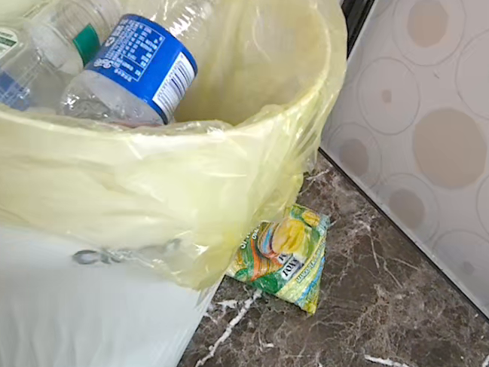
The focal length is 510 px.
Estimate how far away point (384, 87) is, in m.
0.728
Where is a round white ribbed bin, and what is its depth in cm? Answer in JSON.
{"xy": [52, 337], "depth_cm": 27.3}
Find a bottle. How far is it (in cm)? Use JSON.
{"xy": [132, 83], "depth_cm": 28.5}
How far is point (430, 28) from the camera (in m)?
0.657
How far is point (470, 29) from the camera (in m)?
0.618
